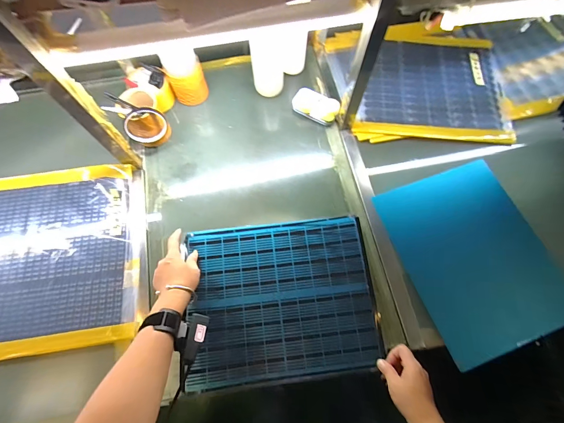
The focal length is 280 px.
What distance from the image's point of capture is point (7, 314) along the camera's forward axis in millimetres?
523

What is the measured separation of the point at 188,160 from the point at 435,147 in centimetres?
58.9

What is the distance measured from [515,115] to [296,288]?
637 millimetres

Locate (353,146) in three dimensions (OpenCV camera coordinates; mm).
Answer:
(165, -150, 661)

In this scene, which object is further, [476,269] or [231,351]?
[476,269]

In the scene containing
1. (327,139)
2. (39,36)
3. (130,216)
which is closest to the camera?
(39,36)

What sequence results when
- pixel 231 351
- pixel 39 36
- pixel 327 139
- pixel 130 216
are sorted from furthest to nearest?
1. pixel 327 139
2. pixel 130 216
3. pixel 231 351
4. pixel 39 36

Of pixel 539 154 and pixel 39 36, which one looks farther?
pixel 539 154

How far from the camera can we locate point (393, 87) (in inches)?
27.80

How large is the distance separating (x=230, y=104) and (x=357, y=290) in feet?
1.818

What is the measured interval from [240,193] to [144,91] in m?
0.288

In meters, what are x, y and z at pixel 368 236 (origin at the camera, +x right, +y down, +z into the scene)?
(0.180, 0.052, 0.594)

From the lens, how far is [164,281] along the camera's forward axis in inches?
19.08

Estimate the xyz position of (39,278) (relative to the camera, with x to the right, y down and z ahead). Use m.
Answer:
(-0.466, 0.129, 0.547)

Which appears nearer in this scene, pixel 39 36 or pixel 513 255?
pixel 39 36

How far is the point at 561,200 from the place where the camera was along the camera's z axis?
656 millimetres

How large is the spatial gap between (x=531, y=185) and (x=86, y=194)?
104.4 centimetres

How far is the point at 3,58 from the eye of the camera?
363 mm

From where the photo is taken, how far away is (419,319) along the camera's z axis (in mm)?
550

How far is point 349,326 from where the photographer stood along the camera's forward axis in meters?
0.541

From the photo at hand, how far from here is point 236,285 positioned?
1.837 feet

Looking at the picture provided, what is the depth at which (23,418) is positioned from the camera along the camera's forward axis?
1.649 feet

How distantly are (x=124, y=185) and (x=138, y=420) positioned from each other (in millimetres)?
447
